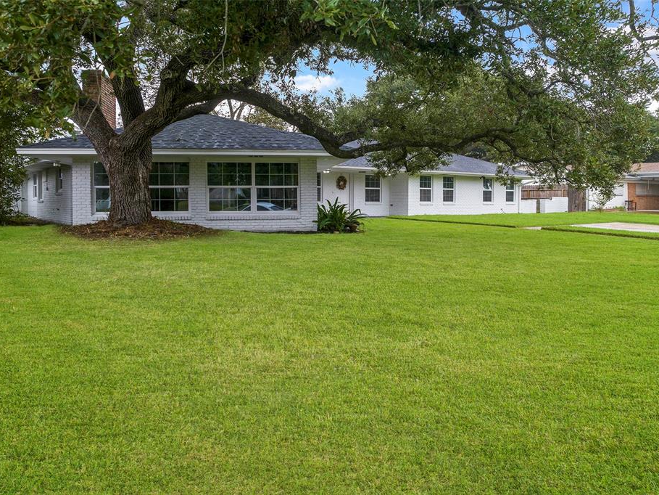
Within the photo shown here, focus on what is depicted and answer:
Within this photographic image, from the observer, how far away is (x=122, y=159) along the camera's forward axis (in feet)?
39.2

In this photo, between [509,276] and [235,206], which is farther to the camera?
[235,206]

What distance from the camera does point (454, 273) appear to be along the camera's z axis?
25.5 feet

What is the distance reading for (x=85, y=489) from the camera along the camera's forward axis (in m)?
2.47

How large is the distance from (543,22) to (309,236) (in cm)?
668

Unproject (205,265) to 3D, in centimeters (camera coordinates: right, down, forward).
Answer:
(-185, 26, 807)

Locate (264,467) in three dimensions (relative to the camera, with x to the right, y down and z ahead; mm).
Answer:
(-321, 1082, 2666)

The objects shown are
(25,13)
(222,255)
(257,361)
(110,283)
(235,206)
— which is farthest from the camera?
(235,206)

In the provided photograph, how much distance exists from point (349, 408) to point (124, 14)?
451cm

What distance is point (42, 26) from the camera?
16.0 ft

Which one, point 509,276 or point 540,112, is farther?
point 540,112

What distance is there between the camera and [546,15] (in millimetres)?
8415

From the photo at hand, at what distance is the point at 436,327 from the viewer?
4999 millimetres

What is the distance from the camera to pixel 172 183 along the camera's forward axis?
50.9ft

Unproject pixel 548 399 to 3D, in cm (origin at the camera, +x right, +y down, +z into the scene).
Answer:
(138, 96, 345)

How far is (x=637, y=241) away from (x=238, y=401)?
1265 cm

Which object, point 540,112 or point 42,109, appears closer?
point 42,109

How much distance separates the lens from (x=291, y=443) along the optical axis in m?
2.91

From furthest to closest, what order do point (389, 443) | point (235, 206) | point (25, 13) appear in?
point (235, 206)
point (25, 13)
point (389, 443)

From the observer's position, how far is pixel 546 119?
35.2 feet

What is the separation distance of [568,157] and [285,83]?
318 inches

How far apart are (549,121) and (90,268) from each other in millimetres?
8719

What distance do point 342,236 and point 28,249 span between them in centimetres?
673
